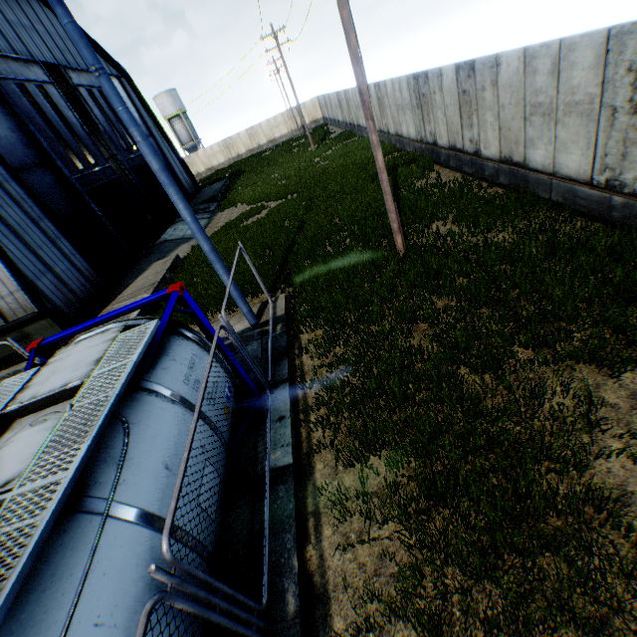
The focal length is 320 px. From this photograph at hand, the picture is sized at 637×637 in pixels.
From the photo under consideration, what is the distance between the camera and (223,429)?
507 cm

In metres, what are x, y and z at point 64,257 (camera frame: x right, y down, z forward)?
(-11.44, -2.75, 14.33)

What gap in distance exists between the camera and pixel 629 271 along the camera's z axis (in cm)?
565

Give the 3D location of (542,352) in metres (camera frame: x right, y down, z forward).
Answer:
(3.56, 0.55, 5.06)

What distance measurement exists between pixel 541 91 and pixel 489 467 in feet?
29.6

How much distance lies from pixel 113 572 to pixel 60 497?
0.83m

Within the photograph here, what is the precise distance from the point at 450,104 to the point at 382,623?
15.1 metres

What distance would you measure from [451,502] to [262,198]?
74.1ft

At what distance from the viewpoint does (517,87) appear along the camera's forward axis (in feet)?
28.2

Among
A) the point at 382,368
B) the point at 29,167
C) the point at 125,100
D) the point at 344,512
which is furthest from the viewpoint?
the point at 125,100

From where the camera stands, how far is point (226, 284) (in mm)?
8562

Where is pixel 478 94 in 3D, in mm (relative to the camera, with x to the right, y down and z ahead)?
(5180, -7278, 10328)

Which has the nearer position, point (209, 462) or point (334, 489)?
point (209, 462)

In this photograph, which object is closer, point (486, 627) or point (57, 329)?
point (486, 627)

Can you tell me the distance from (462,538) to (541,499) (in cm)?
104

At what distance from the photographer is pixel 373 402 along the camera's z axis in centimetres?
602

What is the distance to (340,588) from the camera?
4016 millimetres

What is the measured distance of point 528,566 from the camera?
3.35 metres

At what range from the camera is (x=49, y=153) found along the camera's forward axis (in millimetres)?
16438

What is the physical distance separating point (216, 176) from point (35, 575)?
48.8 m

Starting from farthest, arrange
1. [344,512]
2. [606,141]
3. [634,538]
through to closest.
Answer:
[606,141] → [344,512] → [634,538]

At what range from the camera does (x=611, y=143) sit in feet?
21.9

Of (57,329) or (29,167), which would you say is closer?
(57,329)
